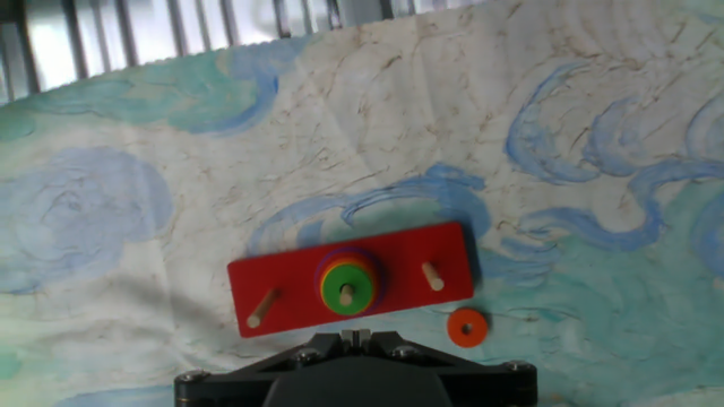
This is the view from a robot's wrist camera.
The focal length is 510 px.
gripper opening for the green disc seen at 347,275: 0.036 m.
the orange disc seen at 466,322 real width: 0.030 m.
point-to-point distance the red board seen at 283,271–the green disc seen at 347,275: 0.060 m.
